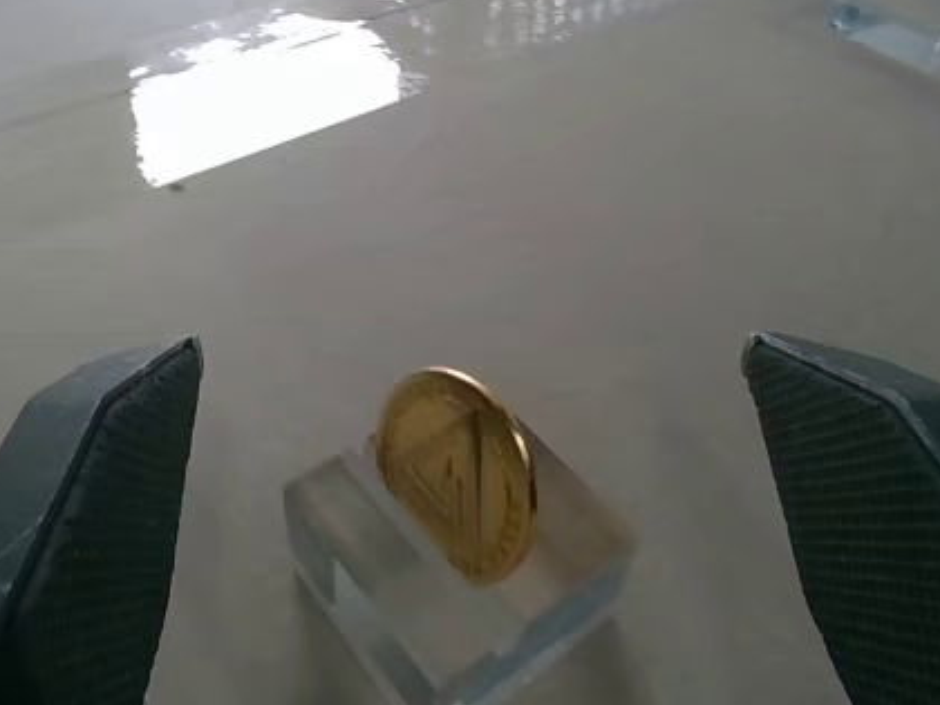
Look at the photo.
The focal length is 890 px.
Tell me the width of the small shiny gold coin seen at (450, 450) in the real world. about 2.5 cm
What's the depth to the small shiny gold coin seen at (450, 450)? about 10.6 cm
